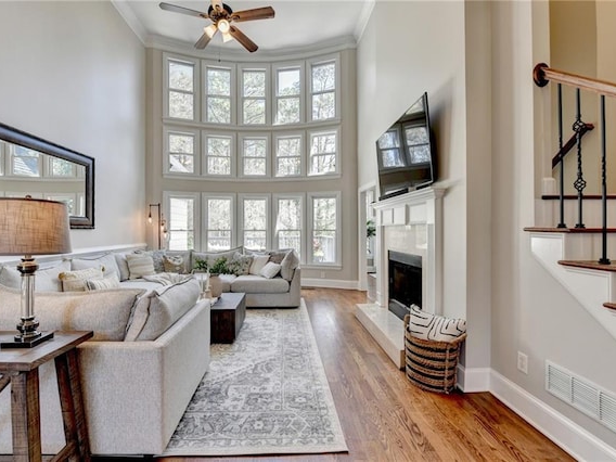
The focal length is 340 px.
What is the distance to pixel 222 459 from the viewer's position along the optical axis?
73.5 inches

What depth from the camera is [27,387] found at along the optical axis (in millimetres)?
1376

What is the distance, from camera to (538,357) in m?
2.23

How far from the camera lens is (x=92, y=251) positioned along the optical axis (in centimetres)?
493

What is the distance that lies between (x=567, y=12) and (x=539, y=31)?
1.18 metres

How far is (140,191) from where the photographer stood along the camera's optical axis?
6843mm

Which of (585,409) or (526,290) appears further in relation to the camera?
(526,290)

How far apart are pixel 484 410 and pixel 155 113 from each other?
750cm

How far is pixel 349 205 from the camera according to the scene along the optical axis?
728cm

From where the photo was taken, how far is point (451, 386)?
2.64m

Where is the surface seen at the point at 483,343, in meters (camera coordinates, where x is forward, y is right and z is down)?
(2.67, 1.36, 0.87)

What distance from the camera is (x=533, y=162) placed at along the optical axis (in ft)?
7.50

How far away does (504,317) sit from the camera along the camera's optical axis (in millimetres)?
2529

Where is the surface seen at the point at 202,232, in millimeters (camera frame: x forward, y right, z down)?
(7517, -2372, 35)

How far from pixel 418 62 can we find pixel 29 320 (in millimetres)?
3981

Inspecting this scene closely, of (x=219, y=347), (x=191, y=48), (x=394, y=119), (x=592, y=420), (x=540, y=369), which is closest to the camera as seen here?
(x=592, y=420)

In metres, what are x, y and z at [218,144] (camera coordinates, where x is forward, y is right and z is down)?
(7.69, -2.05, -1.97)

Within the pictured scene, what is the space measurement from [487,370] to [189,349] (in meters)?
2.25

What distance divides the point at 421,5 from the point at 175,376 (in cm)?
409

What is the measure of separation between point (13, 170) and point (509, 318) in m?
4.77

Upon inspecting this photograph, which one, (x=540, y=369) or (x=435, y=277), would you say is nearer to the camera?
(x=540, y=369)

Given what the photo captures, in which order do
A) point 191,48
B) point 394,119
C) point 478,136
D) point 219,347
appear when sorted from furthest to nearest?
point 191,48
point 394,119
point 219,347
point 478,136

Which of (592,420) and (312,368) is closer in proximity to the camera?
(592,420)
